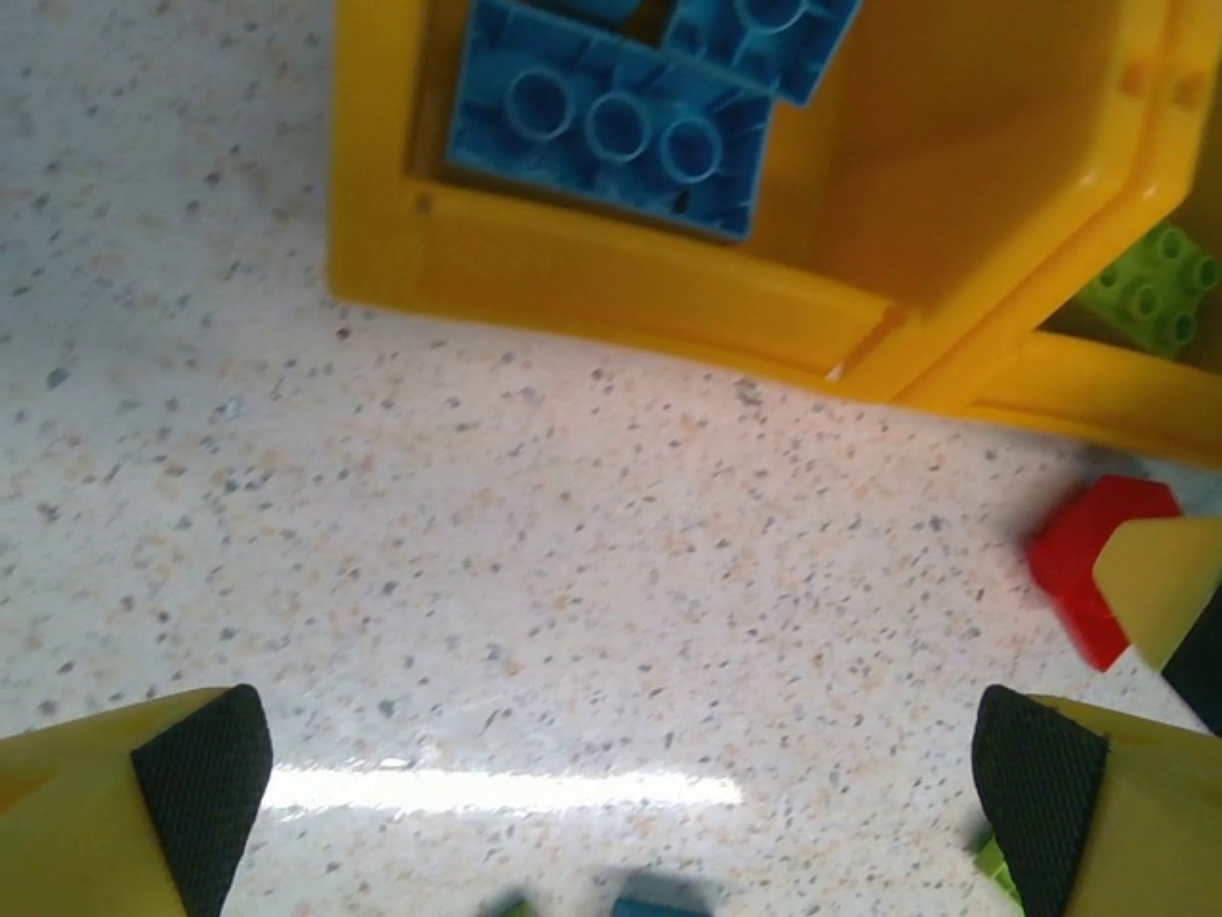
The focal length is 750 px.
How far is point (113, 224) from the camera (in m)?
0.143
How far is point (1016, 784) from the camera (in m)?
0.084
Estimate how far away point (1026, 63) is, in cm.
13.0
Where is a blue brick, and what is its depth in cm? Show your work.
Pixel: (575, 109)
Edges: (462, 78), (763, 157)
Apparent size = sqrt((763 - 462)**2 + (157 - 78)**2) = 311 px
Physical size ~ 6.2 cm
Depth = focal length * physical size / apparent size = 750 * 6.2 / 311 = 15.0 cm
